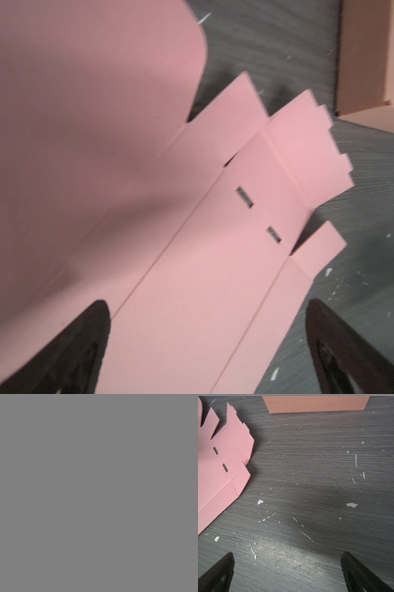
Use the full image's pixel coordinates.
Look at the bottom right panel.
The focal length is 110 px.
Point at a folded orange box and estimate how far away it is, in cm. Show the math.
Pixel: (315, 403)
Edges: (265, 404), (366, 404)
Apparent size = 366 − 265 = 101 px
Actual size ≈ 14.6 cm
Distance = focal length × actual size / apparent size = 110 × 14.6 / 101 = 15.9 cm
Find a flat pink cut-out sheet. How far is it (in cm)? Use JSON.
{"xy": [198, 484], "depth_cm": 22.7}
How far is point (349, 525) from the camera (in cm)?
14.3
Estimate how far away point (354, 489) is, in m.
0.146
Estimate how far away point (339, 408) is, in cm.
15.9
